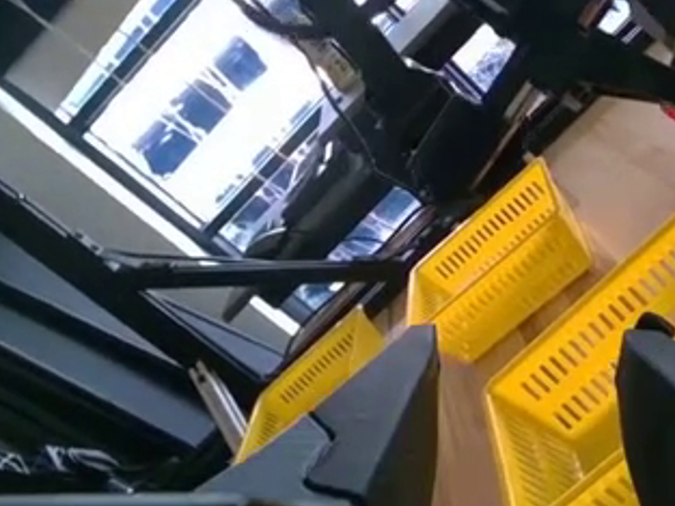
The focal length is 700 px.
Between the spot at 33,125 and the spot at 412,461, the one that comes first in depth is the spot at 412,461.
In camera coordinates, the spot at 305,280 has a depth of 80.0 cm.
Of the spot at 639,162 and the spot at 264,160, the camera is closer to the spot at 639,162.
